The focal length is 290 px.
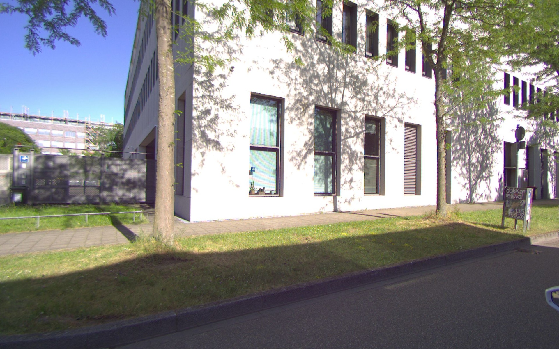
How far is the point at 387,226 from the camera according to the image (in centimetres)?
797

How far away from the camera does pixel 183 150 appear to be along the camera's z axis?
1035 centimetres

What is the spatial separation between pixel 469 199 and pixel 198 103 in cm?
1750

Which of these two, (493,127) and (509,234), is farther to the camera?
(493,127)

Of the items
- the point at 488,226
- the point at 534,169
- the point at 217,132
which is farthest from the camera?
the point at 534,169

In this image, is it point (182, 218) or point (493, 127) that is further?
point (493, 127)

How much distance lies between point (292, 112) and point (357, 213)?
4.61m

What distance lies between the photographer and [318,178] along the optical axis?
1288cm

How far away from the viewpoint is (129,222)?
8135 mm

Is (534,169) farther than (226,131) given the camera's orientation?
Yes

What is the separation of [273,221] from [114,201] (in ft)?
23.3

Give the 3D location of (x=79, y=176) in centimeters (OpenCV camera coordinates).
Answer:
(-917, -1, 1298)

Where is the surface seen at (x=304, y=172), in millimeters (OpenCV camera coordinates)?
(972, -150, 11969)

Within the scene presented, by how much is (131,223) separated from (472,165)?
20.4 m

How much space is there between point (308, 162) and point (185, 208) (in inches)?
205

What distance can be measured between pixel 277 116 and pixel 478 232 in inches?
304

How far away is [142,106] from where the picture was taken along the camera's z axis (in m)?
24.1

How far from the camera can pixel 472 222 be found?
8.72m

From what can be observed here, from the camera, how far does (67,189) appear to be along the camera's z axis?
42.0ft

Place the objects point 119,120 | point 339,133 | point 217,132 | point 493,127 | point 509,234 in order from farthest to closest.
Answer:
point 119,120 → point 493,127 → point 339,133 → point 217,132 → point 509,234

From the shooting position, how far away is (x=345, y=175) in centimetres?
1320

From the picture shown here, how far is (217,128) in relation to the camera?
10023 mm

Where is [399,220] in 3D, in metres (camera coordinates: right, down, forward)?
(3.74, 1.32, 9.06)
